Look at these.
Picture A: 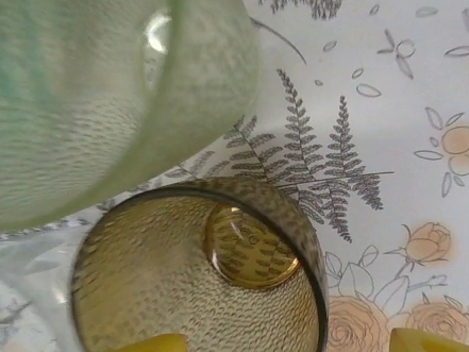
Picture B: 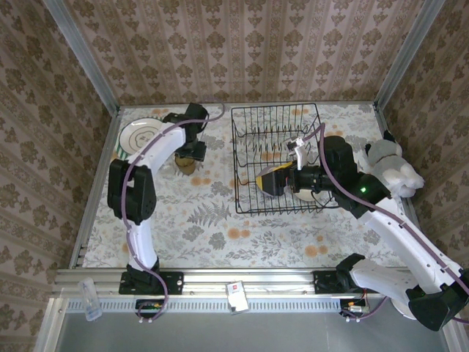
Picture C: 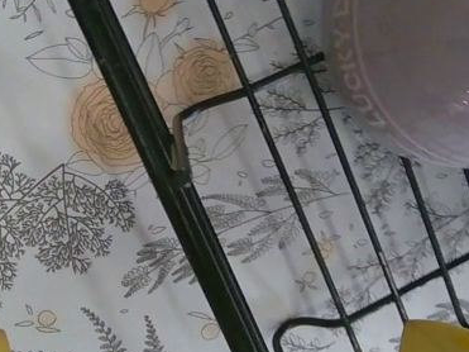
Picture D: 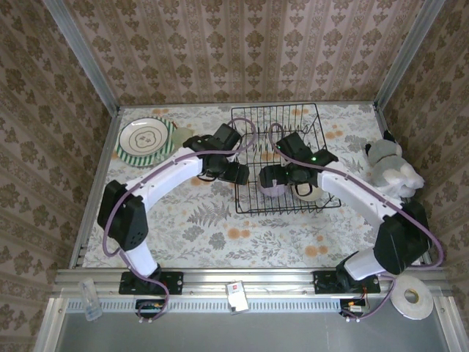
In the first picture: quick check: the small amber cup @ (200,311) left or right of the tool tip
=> Left
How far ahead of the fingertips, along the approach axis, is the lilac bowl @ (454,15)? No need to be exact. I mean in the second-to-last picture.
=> ~8 centimetres
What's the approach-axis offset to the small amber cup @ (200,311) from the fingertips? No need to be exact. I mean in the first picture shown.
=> ~6 centimetres
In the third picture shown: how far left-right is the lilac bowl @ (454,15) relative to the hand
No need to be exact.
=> 8 centimetres right
